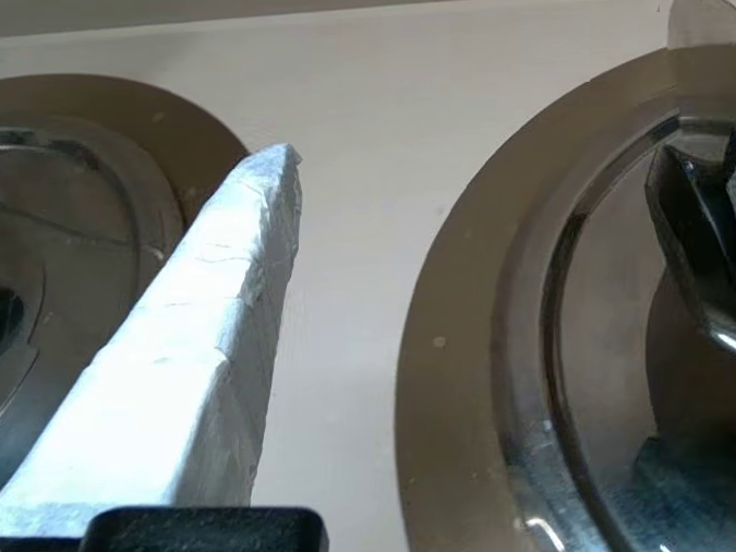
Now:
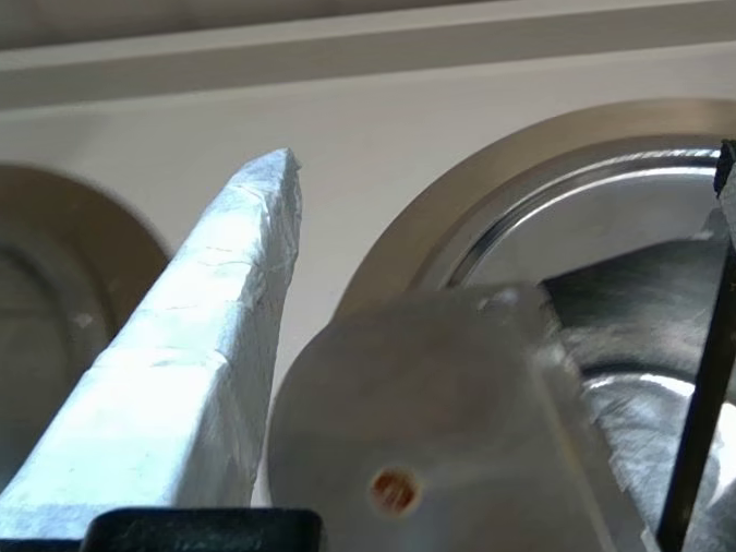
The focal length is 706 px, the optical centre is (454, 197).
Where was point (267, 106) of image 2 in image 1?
[370, 26]
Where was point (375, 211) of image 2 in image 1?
[489, 131]
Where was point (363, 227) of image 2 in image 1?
[474, 147]
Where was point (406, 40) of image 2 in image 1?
out of view
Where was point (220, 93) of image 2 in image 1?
[320, 13]
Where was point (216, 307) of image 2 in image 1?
on the gripper
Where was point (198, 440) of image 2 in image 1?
on the gripper
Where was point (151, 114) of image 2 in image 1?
[245, 31]
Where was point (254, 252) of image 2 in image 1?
on the gripper
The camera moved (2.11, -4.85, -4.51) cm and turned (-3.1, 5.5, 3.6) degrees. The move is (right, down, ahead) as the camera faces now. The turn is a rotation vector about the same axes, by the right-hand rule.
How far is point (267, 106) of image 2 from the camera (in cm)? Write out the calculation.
In image 1: (370, 26)
Lens distortion: small
Corrected for the turn = (370, 26) rotated by (3.1, -5.5, -3.6) degrees = (286, -10)
Disparity in y = -10 − 106 = -116 px
Pixels from centre = -10 − 197 = -207 px
Depth = (focal length × move down − pixels from centre × move ahead) / disparity = (706 × (-4.85) − (-207) × (-4.51)) / (-116) = (-3424.1 − 933.57) / (-116) = -4357.67 / (-116) = 37.6 cm
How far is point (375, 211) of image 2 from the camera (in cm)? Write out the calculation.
In image 1: (489, 131)
Lens distortion: small
Corrected for the turn = (489, 131) rotated by (3.1, -5.5, -3.6) degrees = (416, 92)
Disparity in y = 92 − 211 = -119 px
Pixels from centre = 92 − 197 = -105 px
Depth = (focal length × move down − pixels from centre × move ahead) / disparity = (706 × (-4.85) − (-105) × (-4.51)) / (-119) = (-3424.1 − 473.55) / (-119) = -3897.65 / (-119) = 32.8 cm
